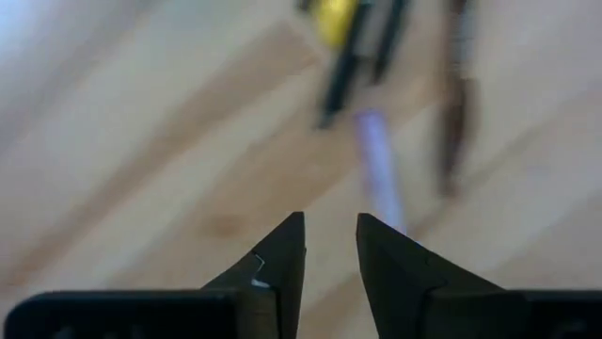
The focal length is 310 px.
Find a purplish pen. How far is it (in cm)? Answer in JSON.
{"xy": [379, 174], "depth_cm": 17.9}
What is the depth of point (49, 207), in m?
0.186
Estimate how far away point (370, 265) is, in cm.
8.9
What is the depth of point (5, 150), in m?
0.185
